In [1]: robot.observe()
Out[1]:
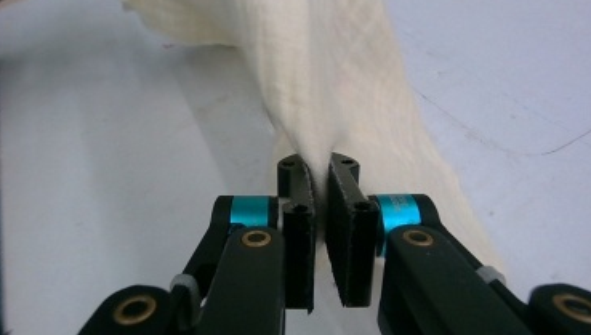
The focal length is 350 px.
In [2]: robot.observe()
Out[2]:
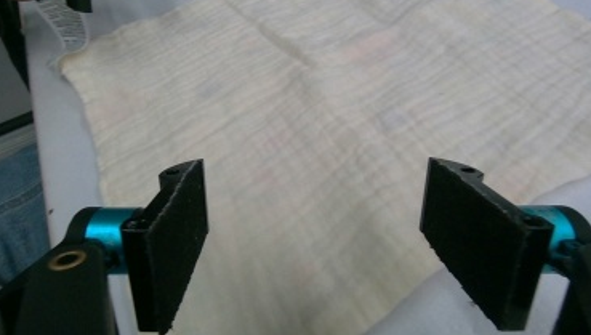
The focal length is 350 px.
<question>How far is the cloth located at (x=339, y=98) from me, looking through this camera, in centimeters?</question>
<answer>20.6 centimetres.</answer>
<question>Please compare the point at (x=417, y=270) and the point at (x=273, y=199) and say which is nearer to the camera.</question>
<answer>The point at (x=417, y=270).</answer>
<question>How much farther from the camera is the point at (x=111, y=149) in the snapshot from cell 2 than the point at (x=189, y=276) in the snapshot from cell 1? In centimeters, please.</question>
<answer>14.0 centimetres.</answer>
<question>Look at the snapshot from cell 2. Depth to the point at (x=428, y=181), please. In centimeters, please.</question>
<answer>10.9 centimetres.</answer>
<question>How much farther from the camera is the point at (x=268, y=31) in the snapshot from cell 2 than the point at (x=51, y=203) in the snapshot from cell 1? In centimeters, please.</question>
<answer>5.5 centimetres.</answer>
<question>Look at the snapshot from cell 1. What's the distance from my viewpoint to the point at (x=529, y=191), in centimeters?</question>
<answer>17.5 centimetres.</answer>
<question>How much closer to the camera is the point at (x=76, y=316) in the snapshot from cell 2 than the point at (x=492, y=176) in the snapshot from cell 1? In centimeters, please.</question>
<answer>13.3 centimetres.</answer>
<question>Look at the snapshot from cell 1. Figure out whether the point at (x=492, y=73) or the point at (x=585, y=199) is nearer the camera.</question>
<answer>The point at (x=585, y=199).</answer>
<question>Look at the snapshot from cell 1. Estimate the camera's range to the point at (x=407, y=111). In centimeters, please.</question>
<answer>20.8 centimetres.</answer>
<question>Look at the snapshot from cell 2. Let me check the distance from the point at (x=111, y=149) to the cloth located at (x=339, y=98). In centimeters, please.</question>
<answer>14.1 centimetres.</answer>
